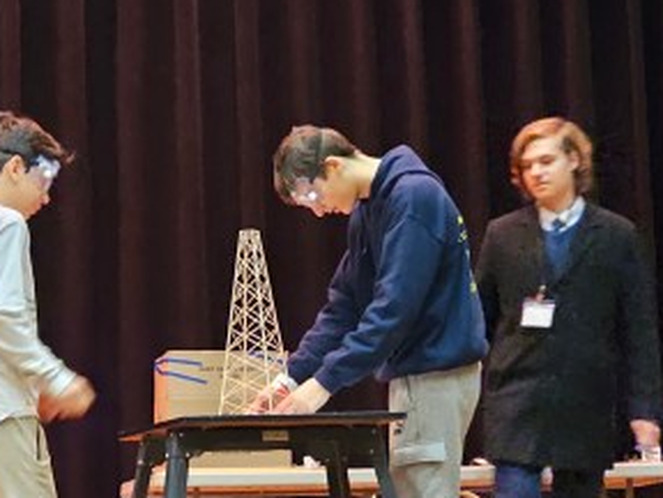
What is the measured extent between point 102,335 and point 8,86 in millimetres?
1012

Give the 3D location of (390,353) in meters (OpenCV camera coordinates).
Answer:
(0.14, 0.25, 4.97)

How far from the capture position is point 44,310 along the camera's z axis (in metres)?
7.92

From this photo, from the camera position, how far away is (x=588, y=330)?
5620 millimetres

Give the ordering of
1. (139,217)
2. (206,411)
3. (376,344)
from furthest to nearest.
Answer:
(139,217)
(206,411)
(376,344)

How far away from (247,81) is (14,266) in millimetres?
3495

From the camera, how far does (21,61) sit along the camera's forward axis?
316 inches

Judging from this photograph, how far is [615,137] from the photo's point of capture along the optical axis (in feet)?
27.7

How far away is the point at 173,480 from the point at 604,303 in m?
1.63

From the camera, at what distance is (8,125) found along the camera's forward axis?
16.3ft

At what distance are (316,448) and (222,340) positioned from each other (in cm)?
330

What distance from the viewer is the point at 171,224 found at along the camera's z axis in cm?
806

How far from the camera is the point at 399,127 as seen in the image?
834cm

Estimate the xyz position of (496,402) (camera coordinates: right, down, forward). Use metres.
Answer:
(0.44, 0.41, 5.61)

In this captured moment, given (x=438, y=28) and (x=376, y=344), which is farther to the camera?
(x=438, y=28)

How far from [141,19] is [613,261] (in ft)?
9.63

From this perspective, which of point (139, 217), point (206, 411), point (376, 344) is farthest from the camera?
point (139, 217)

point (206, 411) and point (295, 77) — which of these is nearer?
point (206, 411)

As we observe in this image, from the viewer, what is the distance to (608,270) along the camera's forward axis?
5.71 m

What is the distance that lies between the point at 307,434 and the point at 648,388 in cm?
135

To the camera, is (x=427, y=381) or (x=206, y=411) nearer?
(x=427, y=381)

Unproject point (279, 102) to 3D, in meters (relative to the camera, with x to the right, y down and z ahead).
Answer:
(-0.21, -0.58, 8.26)

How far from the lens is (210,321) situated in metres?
7.98
